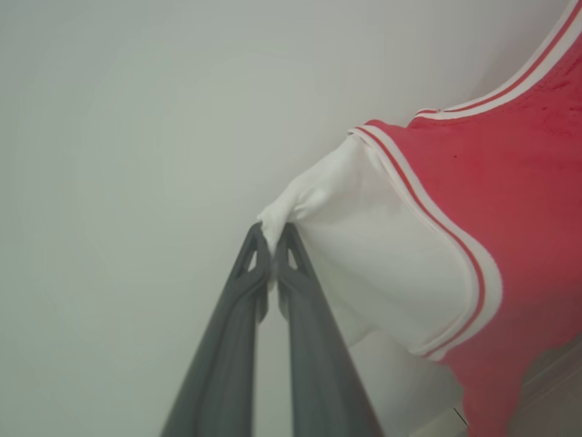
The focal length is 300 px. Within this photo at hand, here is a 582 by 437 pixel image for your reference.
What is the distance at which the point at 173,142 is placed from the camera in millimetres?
208

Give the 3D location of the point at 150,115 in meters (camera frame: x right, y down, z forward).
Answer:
(-0.096, -0.071, 0.198)

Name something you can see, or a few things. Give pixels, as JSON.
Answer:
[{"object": "pale plain wall", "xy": [82, 182]}, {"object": "garment", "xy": [537, 200]}]

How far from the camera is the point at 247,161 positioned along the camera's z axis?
22.8 cm

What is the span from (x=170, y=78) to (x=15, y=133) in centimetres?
10.6

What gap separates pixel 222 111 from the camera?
210 mm

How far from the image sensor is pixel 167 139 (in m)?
0.21

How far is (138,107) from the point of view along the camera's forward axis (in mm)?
195

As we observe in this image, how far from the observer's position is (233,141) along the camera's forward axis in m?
0.22

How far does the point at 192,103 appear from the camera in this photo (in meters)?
0.20

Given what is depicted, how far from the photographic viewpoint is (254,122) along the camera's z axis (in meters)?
0.22

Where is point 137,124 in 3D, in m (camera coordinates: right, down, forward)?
(-0.105, -0.065, 0.198)

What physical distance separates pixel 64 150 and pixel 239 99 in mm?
123
